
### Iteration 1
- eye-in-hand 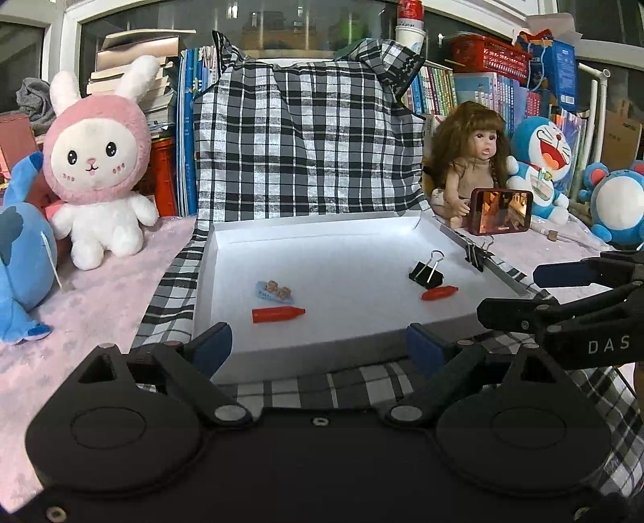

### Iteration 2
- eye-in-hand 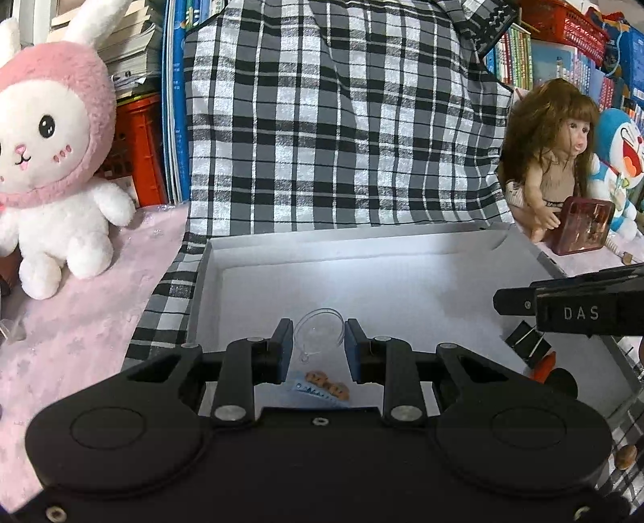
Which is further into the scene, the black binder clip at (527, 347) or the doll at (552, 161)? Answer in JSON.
{"estimate": "doll"}

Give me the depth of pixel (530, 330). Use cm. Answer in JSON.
{"estimate_cm": 18.0}

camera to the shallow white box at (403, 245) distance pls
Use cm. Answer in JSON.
{"estimate_cm": 26.3}

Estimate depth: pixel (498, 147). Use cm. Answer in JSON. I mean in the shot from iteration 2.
{"estimate_cm": 34.0}

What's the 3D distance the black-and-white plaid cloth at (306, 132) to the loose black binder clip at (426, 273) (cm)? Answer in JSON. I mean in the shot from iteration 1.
{"estimate_cm": 29.9}

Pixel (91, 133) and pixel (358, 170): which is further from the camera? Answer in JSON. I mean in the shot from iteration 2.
{"estimate": "pixel (358, 170)"}

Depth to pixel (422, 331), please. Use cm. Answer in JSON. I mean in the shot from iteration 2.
{"estimate_cm": 20.1}

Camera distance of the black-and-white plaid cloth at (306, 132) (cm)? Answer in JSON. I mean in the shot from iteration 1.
{"estimate_cm": 46.4}

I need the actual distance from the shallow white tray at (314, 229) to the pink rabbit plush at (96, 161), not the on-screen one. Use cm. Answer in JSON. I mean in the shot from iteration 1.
{"estimate_cm": 30.6}

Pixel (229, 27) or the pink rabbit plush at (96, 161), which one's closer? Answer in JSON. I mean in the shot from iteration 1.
{"estimate": "pink rabbit plush at (96, 161)"}

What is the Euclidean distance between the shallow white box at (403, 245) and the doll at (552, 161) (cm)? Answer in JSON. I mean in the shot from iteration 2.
{"estimate_cm": 29.1}

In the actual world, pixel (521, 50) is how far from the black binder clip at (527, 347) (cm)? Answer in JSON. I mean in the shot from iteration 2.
{"estimate_cm": 50.5}

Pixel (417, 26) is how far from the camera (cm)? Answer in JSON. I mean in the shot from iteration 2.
{"estimate_cm": 26.7}

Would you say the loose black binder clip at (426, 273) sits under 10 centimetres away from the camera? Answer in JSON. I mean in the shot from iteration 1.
{"estimate": false}

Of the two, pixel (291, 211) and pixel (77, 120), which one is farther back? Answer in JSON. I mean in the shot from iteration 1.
{"estimate": "pixel (291, 211)"}

